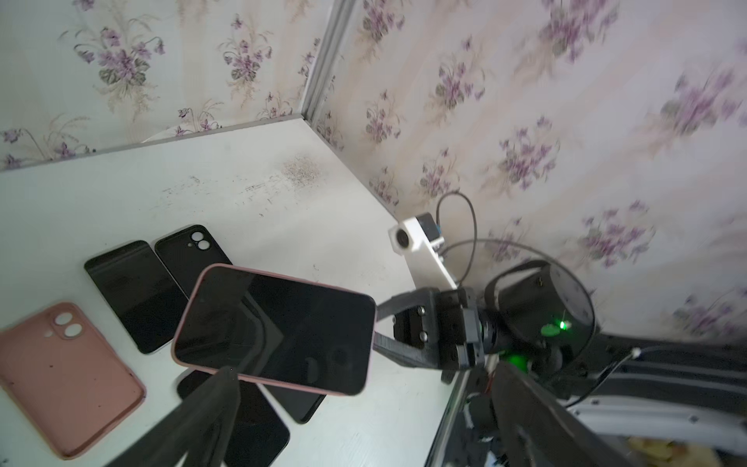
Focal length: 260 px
L/R of the pink case at pixel [203, 368] w.r.t. gripper: Left.
the salmon-pink silicone phone case at pixel [66, 378] offset from gripper (L/R): Left by 328 mm.
fingers to the pink case at pixel [203, 368] forward along the gripper's axis: 63 mm.
